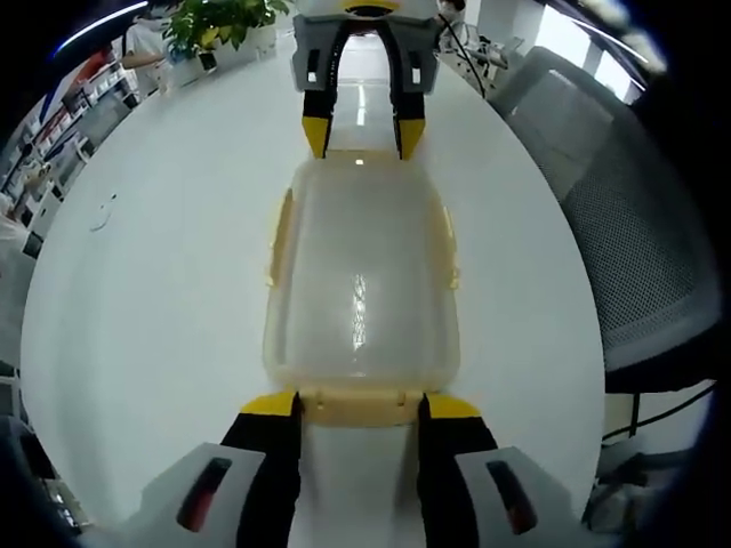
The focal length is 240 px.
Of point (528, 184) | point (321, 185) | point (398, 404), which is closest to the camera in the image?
point (398, 404)

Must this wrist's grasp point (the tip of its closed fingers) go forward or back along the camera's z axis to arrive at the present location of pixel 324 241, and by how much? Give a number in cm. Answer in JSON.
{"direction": "forward", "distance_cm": 3.2}

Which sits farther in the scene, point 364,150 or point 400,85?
point 364,150

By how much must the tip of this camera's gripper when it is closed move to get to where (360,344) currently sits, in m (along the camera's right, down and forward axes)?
(0.001, -0.017, 0.005)

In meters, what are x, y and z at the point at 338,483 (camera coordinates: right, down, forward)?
(-0.014, 0.115, 0.103)

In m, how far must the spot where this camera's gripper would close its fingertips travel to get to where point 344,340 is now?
0.021

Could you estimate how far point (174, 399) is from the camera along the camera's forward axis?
0.379ft

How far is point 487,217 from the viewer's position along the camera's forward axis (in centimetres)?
17.5

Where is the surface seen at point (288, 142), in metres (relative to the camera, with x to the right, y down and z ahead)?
(-0.076, -0.144, 0.210)

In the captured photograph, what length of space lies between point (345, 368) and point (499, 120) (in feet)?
1.252

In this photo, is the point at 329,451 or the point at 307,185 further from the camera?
the point at 307,185

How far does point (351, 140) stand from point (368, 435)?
24.2 centimetres

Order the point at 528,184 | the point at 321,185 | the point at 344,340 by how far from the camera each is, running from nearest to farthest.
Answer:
1. the point at 344,340
2. the point at 321,185
3. the point at 528,184

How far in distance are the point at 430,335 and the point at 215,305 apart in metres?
0.141

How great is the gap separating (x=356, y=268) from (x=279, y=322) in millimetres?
57

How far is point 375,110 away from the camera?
0.782 feet

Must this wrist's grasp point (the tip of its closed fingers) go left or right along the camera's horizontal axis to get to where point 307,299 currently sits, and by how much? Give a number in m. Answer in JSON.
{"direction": "left", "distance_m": 0.030}

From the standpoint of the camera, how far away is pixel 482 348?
0.442 feet

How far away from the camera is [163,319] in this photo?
13.7cm

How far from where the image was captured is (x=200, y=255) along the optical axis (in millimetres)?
158

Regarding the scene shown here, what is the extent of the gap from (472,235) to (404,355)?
0.103 m

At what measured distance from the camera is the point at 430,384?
125mm

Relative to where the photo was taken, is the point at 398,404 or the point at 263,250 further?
the point at 263,250

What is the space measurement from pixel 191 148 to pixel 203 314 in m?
0.242

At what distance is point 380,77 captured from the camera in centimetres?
29.7

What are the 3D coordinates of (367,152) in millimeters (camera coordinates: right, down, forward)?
(4, -118, 197)

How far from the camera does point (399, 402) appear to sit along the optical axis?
107 mm
